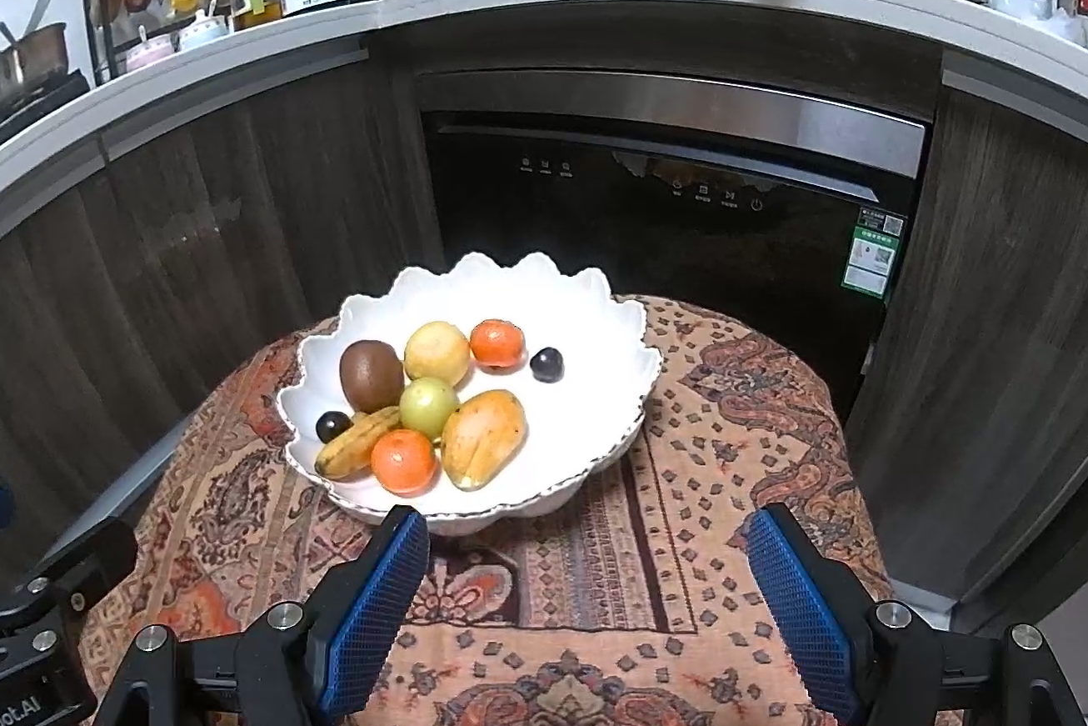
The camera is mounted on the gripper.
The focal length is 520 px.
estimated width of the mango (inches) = 2
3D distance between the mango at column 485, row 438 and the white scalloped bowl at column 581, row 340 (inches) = 5
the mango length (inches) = 3
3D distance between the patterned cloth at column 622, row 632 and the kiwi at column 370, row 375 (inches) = 10
